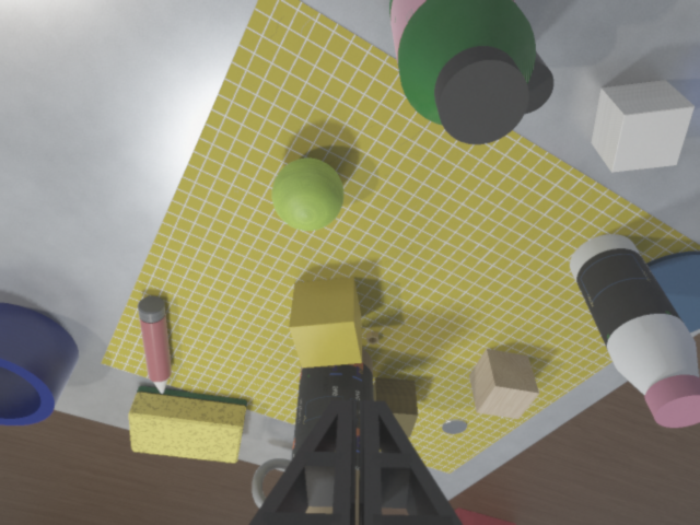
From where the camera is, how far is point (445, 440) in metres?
0.531

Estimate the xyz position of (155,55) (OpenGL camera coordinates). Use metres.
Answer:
(-0.104, 0.111, -0.281)

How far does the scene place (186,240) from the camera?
0.364 metres

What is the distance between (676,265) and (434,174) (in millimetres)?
190

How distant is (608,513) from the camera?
2.115 metres

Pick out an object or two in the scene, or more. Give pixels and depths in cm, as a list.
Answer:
- nut [372,338]: 42.9 cm
- ball [307,194]: 29.1 cm
- cube [326,323]: 35.4 cm
- block [641,125]: 26.9 cm
- marker [155,339]: 40.5 cm
- bottle [465,63]: 17.0 cm

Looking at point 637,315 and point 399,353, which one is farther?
point 399,353

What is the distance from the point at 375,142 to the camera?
31.4 centimetres

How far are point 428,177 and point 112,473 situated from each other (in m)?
2.023

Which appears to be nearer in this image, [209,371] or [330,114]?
[330,114]

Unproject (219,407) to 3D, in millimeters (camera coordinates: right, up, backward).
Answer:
(-118, -131, -474)

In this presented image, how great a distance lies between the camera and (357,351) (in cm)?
37.2

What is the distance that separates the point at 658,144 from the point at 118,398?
473 millimetres

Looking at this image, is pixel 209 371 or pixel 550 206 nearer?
pixel 550 206

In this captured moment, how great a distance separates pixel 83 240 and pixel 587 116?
0.335 meters

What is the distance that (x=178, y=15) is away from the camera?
26.8cm

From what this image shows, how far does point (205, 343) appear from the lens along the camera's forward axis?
17.17 inches

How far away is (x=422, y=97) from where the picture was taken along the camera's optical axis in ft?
0.656
